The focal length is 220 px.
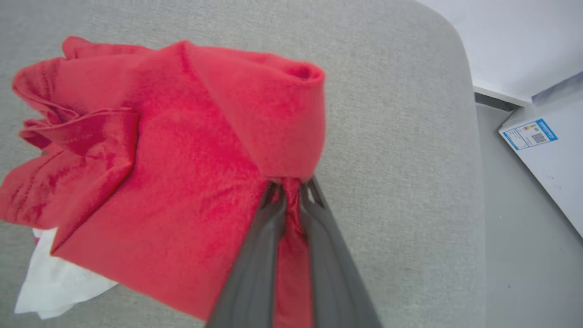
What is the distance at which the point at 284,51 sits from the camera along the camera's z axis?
0.728 feet

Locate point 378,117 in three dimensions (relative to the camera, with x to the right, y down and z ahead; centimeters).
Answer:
(8.9, -4.4, 22.2)

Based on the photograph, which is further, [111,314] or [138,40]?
[138,40]

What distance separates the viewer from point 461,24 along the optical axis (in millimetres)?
481

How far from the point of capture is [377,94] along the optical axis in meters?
0.229

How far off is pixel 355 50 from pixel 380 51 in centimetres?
3.1

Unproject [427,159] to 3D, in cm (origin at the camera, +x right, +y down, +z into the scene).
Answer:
(13.9, -0.3, 22.1)

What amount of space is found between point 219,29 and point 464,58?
0.305 meters

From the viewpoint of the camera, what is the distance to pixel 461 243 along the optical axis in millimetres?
207

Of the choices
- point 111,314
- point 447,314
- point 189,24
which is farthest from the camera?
point 189,24

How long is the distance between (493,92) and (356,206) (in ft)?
2.485

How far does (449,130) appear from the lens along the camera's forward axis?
0.237 metres

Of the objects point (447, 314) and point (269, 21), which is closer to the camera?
point (447, 314)

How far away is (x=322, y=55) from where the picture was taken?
229 mm

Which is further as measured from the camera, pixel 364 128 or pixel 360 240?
pixel 364 128

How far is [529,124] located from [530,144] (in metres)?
0.056

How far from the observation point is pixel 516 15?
16.93 inches

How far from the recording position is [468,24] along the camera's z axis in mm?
476

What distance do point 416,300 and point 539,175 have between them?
735mm

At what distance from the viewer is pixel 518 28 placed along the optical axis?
456 millimetres

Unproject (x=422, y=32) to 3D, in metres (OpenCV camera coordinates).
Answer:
(0.169, -0.164, 0.275)

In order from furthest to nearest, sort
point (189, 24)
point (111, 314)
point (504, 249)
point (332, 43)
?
point (504, 249)
point (332, 43)
point (189, 24)
point (111, 314)
